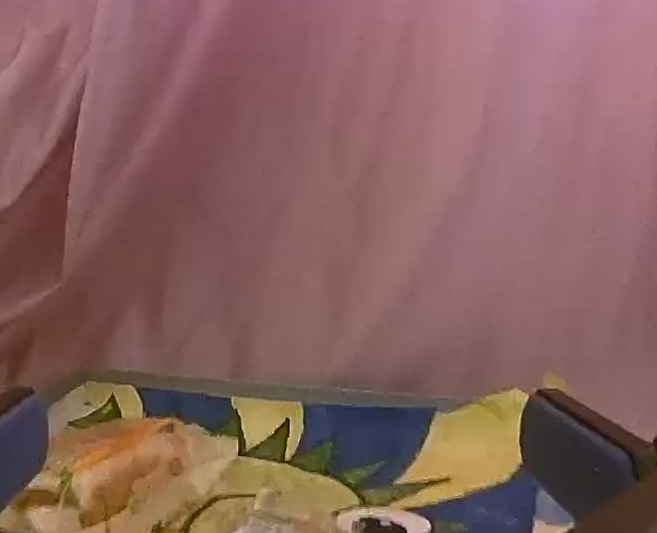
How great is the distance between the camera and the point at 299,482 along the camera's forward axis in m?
0.460

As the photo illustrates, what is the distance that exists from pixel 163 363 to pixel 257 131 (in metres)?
0.205

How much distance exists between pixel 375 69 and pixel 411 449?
285 mm

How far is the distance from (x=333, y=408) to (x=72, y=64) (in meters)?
0.338

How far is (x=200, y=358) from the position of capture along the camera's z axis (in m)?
0.591

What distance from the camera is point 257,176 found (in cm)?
59.2

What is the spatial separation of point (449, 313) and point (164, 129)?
0.906ft

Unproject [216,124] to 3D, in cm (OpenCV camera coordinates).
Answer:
(-9.3, -11.9, 60.3)

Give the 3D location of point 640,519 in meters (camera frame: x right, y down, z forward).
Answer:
(0.034, 0.028, 0.072)

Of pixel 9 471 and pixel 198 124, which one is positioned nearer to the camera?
pixel 9 471

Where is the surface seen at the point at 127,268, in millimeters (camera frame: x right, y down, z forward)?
(-168, 3, 602)

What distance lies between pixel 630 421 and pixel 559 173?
229 millimetres

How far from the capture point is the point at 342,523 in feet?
1.312

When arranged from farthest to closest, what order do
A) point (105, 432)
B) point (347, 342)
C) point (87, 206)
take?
1. point (347, 342)
2. point (87, 206)
3. point (105, 432)

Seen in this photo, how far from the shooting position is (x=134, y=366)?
58.8 cm

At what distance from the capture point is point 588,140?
0.542 m

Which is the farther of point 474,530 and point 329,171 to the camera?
point 329,171

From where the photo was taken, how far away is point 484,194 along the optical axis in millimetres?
544

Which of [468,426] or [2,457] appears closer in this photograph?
[2,457]

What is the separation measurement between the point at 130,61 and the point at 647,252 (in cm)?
44.2

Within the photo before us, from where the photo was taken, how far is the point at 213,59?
1.965ft

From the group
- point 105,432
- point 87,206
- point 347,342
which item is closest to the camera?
point 105,432

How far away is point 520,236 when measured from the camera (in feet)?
1.816
